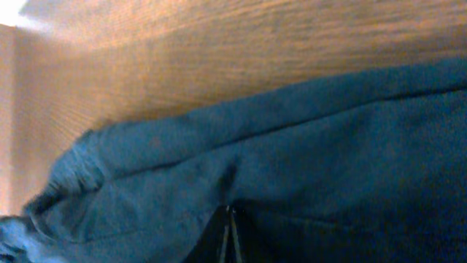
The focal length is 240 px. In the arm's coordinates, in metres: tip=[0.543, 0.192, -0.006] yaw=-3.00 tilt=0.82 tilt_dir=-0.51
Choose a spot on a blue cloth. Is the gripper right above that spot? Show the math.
Blue cloth: at (292, 175)
Going straight down, the gripper lands at: (243, 212)
Offset right in the picture: about 0.025 m
Offset up in the picture: about 0.019 m
Picture right, in the arm's axes = (cos(yaw), sin(yaw)) = (cos(-3.00), sin(-3.00)) = (-0.990, -0.141)
Picture up, in the arm's axes = (-sin(yaw), cos(yaw)) = (0.141, -0.990)
Move = offset right * picture right + offset up * picture up = 0.025 * (-0.990, -0.141) + 0.019 * (0.141, -0.990) = (-0.022, -0.022) m
Target = tip + move = (0.543, 0.192) + (-0.022, -0.022) = (0.521, 0.170) m
Length of the move = sqrt((-0.022)^2 + (-0.022)^2) = 0.031 m
Lined up (within 0.02 m)? 0.031 >= 0.02, so no
